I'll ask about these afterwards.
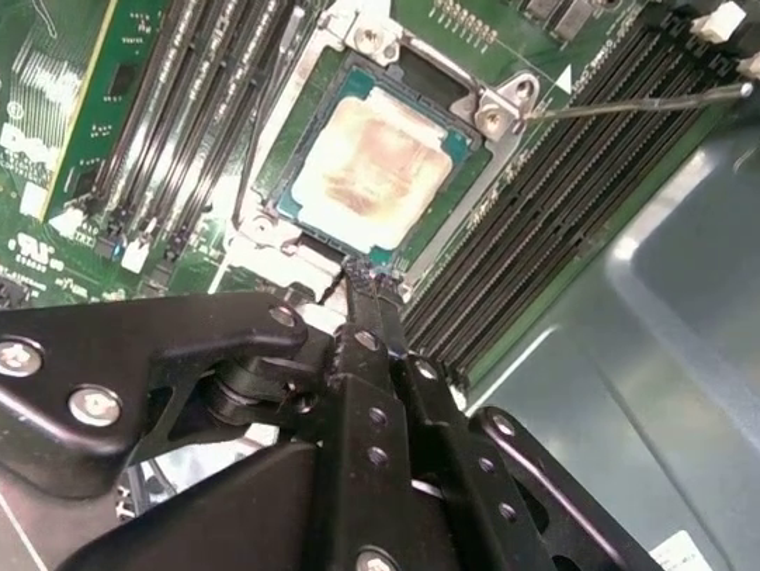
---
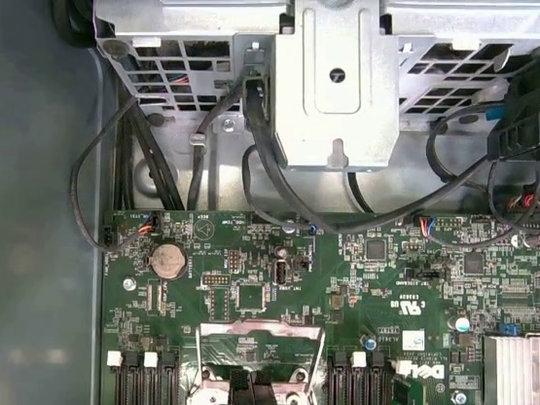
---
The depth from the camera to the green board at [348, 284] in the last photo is 0.23 m.
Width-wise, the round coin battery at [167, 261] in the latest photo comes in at 0.02 m.
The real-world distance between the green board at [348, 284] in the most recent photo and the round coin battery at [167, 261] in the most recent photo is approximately 0.11 m.
